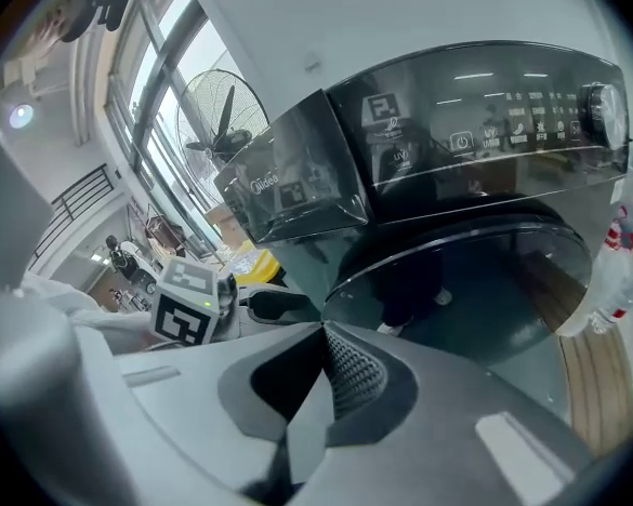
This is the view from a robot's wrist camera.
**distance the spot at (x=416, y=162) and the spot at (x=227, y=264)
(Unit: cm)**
86 cm.

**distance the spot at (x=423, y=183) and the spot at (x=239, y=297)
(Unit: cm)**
25 cm.

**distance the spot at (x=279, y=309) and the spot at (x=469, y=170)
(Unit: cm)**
29 cm.

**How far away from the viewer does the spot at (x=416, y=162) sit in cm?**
11 cm.

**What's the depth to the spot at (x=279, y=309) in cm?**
26 cm.

